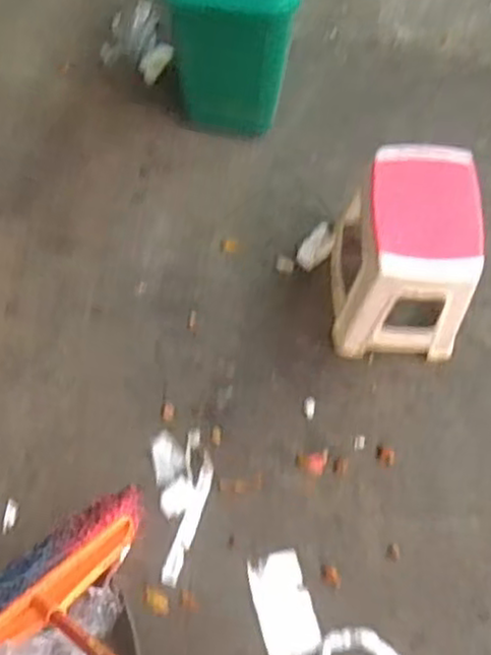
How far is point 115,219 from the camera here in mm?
1771

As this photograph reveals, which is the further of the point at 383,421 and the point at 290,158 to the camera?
the point at 290,158

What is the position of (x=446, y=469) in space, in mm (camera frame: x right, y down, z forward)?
(411, 293, 1521)

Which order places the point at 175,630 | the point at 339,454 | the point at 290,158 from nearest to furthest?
the point at 175,630 → the point at 339,454 → the point at 290,158

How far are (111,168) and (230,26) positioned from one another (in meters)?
0.477

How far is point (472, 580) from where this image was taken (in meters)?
1.433

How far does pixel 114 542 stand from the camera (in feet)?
3.588

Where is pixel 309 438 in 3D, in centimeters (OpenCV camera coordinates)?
(13.4, 23.4, 154.7)

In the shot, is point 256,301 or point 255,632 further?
point 256,301

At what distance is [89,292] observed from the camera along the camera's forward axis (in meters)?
1.672

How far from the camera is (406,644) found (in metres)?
1.375

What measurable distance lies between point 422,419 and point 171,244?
69.7cm

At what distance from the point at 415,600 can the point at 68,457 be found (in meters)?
0.745

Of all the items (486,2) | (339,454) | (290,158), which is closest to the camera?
(339,454)

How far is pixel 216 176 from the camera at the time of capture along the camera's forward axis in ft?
5.934

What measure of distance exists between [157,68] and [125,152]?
0.250 meters

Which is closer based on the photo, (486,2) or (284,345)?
(284,345)

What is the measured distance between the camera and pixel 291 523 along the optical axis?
147.2 centimetres

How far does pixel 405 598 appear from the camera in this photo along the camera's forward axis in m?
1.413

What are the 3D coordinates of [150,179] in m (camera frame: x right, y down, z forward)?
(-0.236, -0.368, 1.816)

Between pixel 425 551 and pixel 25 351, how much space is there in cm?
93.3

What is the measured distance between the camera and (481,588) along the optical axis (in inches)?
56.14

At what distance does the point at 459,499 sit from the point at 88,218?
3.450 feet
